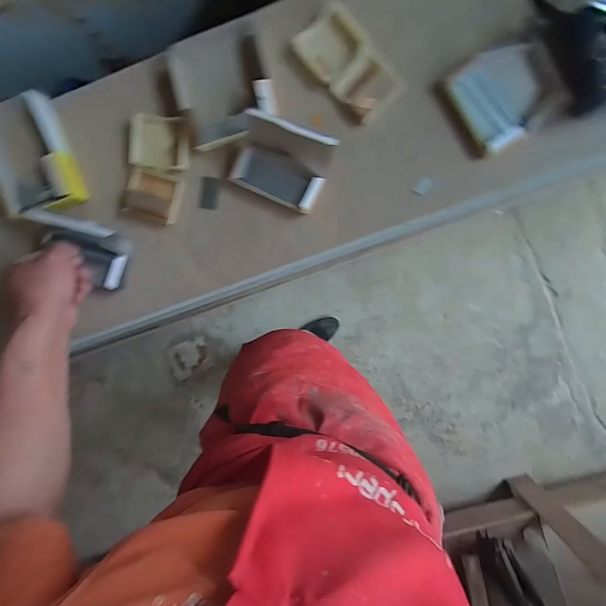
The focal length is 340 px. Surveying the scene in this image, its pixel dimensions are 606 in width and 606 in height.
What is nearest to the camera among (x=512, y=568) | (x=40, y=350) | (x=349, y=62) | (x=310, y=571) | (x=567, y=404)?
(x=310, y=571)

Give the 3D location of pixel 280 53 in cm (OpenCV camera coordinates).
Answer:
(-3.2, -35.2, 48.5)

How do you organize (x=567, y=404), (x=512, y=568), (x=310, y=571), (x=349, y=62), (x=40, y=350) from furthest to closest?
(x=567, y=404) > (x=512, y=568) > (x=349, y=62) > (x=40, y=350) > (x=310, y=571)

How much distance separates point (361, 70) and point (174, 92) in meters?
0.257

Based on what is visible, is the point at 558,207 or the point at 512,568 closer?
the point at 512,568

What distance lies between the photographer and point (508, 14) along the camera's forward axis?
460 mm

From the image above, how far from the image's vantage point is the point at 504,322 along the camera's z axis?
1.387 m

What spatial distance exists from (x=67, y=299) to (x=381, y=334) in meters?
1.137

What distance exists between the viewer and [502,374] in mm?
1392

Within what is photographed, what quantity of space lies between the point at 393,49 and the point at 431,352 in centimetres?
111.4

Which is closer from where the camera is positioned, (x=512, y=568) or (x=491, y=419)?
(x=512, y=568)

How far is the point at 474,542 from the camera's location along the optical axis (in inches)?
47.48

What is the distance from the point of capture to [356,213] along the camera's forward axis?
0.575 meters

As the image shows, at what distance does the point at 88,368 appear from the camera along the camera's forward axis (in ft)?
4.617

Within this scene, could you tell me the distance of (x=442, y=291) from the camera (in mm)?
1366

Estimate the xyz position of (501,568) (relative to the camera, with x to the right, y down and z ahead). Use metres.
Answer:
(0.629, 0.841, 1.094)

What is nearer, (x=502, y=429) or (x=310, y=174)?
(x=310, y=174)

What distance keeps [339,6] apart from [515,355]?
1.366 m

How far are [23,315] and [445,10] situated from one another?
680mm

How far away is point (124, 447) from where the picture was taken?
143.8cm

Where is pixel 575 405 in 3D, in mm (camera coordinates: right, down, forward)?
(1078, 405, 1373)

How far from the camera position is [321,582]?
0.667 feet

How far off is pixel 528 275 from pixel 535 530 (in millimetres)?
915
